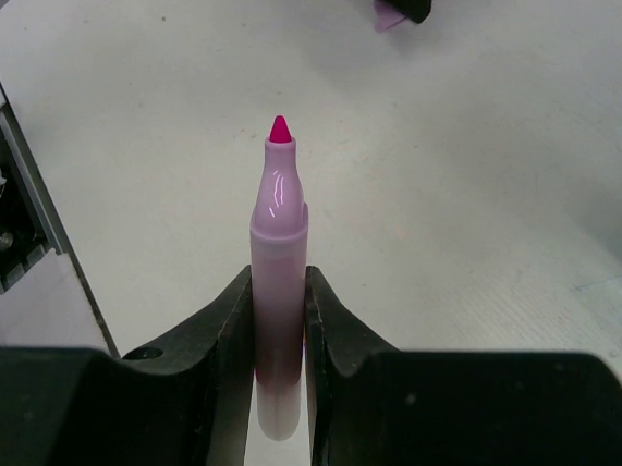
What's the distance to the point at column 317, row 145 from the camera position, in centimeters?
35 centimeters
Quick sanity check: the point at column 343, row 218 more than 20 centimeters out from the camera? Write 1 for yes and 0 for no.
1
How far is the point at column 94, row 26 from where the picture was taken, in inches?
19 inches
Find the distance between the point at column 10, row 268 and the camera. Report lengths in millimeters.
423 millimeters
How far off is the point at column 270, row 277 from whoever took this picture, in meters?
0.11 meters
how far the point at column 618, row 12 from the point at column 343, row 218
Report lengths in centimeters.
24 centimeters
